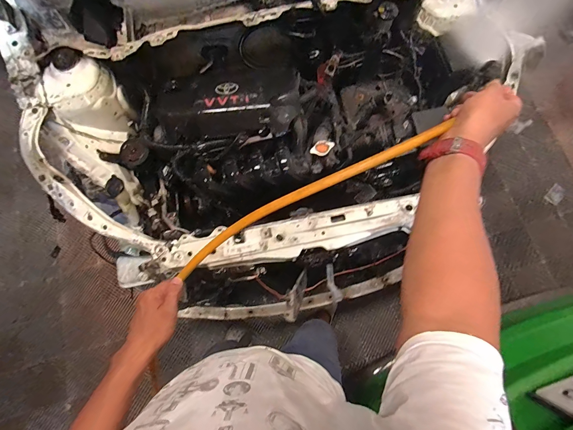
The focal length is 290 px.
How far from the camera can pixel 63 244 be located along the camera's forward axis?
4.929ft

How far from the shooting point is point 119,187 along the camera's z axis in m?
0.80

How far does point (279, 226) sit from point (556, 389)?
808 mm

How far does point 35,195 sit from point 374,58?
6.293 ft

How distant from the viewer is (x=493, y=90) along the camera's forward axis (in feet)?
1.25

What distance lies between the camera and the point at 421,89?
3.111 ft

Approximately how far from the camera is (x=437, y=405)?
220 mm

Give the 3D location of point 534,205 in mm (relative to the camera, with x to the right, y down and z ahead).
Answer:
(1290, -49, 1502)

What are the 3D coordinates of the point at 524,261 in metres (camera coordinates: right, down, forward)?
(1.158, 0.224, 1.401)

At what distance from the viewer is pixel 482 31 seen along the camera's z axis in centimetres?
78.8

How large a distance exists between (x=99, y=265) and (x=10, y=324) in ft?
1.61

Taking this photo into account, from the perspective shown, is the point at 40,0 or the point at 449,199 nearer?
the point at 449,199

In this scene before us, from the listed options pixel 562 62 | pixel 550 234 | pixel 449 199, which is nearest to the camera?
pixel 449 199

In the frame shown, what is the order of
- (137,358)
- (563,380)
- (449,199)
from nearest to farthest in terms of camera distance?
(449,199) → (137,358) → (563,380)

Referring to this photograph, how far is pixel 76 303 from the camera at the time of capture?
1465mm

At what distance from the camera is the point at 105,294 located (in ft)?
4.88

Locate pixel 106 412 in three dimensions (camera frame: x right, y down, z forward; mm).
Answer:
(-250, 274, 401)

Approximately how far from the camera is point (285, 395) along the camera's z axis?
34.9cm

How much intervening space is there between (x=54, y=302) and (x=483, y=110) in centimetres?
187.3

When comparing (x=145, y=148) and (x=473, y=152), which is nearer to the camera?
(x=473, y=152)

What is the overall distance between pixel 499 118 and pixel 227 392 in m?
0.49

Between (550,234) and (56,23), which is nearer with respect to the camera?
(56,23)

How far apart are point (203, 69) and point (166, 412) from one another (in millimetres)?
1067
